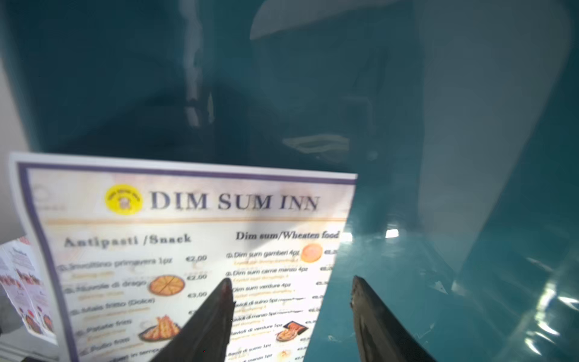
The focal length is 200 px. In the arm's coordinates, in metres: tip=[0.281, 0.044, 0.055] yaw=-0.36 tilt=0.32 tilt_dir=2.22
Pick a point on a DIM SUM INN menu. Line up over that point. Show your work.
DIM SUM INN menu: at (143, 230)
Spot straight below the gripper: (305, 251)
Error right in the image: about -0.071 m
Error up in the image: about 0.024 m
Image right, in the arm's axes = (cos(yaw), sin(yaw)) = (cos(-0.36), sin(-0.36)) = (0.936, -0.352)
Image up, in the arm's axes = (-sin(yaw), cos(yaw)) = (0.352, 0.936)
Move = error right * image right + error up * image up = -0.071 * (0.936, -0.352) + 0.024 * (0.352, 0.936) = (-0.058, 0.047) m
Target = tip + move = (0.281, 0.044) + (-0.058, 0.047) = (0.223, 0.091) m
Distance to move = sqrt((-0.058)^2 + 0.047^2) = 0.075 m
Lined up before moving (within 0.02 m)? 0.075 >= 0.02, so no
